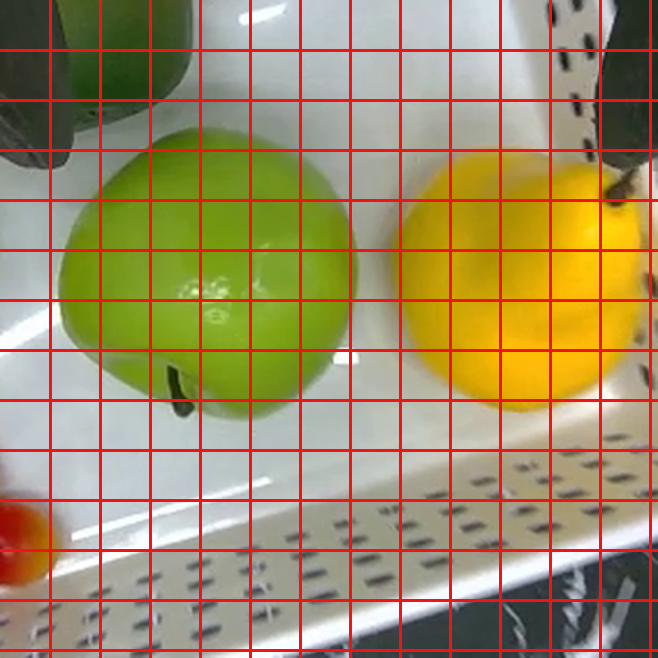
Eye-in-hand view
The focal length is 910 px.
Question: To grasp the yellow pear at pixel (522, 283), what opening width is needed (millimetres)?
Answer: Approx. 69 millimeters.

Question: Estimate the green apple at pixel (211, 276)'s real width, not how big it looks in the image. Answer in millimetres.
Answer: Approx. 73 millimeters.

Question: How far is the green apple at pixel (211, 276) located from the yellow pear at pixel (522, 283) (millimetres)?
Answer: Approx. 77 millimeters.

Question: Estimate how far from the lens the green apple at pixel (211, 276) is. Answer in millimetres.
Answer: Approx. 217 millimeters.

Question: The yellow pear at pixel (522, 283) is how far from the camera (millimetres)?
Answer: Approx. 226 millimeters.

